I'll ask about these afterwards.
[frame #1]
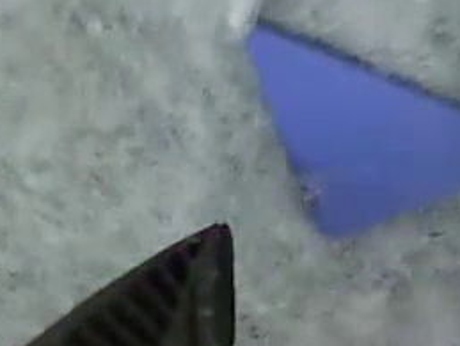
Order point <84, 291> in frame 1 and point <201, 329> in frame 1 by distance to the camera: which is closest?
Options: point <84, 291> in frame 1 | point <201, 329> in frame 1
point <201, 329> in frame 1
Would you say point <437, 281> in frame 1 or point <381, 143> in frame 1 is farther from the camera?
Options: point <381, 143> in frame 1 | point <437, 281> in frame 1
point <437, 281> in frame 1
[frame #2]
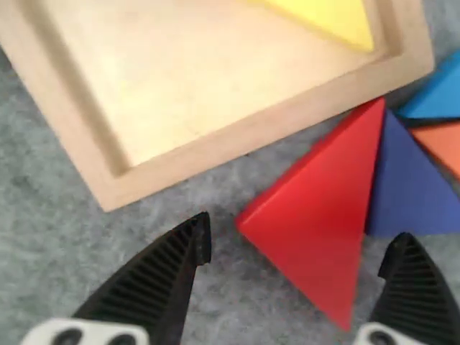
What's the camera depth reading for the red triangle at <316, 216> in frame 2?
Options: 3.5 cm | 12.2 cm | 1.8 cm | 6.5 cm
12.2 cm
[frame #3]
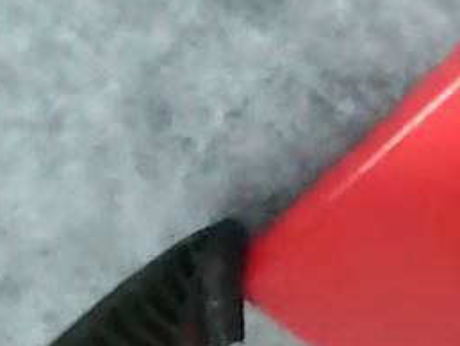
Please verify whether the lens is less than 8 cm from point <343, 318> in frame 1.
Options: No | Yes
No
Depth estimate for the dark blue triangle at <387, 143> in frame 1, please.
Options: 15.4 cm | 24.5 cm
15.4 cm
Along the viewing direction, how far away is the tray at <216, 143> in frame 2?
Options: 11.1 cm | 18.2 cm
11.1 cm
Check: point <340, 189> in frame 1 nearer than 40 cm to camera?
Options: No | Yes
Yes
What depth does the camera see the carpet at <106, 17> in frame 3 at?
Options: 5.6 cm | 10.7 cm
10.7 cm
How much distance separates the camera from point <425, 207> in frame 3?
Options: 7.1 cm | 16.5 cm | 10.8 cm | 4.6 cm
10.8 cm
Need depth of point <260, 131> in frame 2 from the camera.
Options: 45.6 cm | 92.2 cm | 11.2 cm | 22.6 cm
11.2 cm
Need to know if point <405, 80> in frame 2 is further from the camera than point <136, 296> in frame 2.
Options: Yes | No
Yes
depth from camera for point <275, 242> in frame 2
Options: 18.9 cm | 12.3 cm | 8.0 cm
12.3 cm
